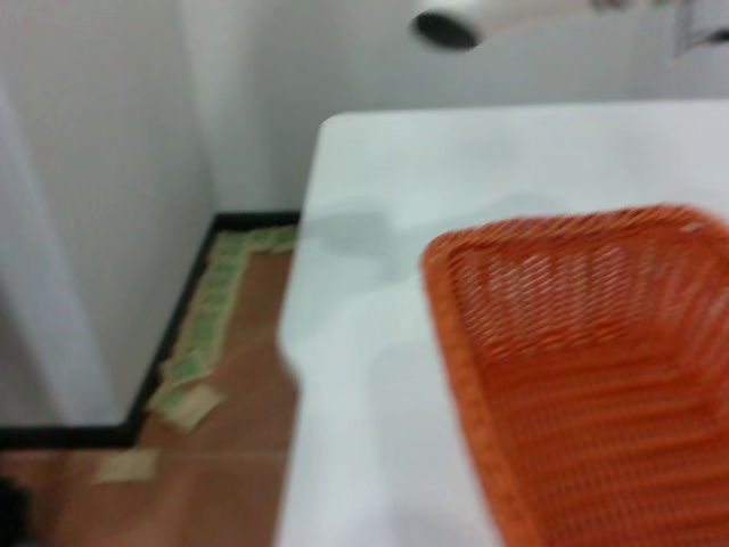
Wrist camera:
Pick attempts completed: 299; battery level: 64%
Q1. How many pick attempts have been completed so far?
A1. 299 pick attempts

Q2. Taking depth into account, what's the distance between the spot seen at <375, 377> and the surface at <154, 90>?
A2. Around 1.089 metres.

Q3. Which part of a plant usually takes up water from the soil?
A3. The roots

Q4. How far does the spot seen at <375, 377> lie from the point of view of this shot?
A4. Approximately 0.468 metres.

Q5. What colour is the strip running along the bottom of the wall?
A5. Black

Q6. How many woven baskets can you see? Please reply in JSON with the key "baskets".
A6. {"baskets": 1}

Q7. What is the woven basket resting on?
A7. It is resting on a smooth white tabletop.

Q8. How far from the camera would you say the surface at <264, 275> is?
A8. Roughly 1.680 metres.

